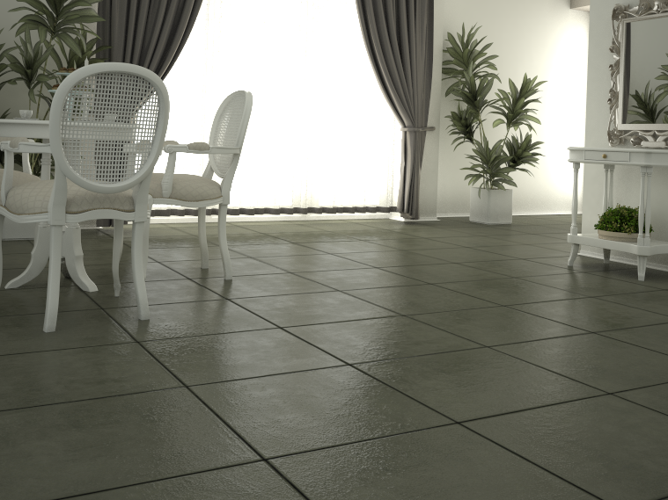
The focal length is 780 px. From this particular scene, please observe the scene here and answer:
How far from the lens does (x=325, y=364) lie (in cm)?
280

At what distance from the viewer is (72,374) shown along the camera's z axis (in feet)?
8.55

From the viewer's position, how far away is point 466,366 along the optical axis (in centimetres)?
281

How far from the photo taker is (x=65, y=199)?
122 inches

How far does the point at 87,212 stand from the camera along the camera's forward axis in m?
3.17

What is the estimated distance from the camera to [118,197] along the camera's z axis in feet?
10.7

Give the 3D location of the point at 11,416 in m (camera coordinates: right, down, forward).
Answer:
(-0.87, 0.45, 2.23)

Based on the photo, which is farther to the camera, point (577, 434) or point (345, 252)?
point (345, 252)

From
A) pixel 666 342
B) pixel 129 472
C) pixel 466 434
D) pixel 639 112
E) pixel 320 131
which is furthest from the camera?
pixel 320 131

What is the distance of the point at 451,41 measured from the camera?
791 cm

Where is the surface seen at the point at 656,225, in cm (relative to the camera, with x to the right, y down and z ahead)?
(219, -16, 520)

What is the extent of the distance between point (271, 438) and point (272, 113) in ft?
17.2

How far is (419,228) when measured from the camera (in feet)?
23.7

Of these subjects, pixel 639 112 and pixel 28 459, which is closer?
pixel 28 459

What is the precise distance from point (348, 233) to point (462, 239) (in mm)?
967

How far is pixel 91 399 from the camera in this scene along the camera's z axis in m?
2.38

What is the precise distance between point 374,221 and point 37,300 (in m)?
4.52

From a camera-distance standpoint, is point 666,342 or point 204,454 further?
point 666,342

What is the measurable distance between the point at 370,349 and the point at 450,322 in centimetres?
60

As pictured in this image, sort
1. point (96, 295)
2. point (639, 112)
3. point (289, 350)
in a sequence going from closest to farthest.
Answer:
point (289, 350), point (96, 295), point (639, 112)

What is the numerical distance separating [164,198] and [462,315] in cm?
163

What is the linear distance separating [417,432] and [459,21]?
6.89 meters

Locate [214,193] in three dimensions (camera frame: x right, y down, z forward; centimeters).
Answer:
(-65, -31, 422)
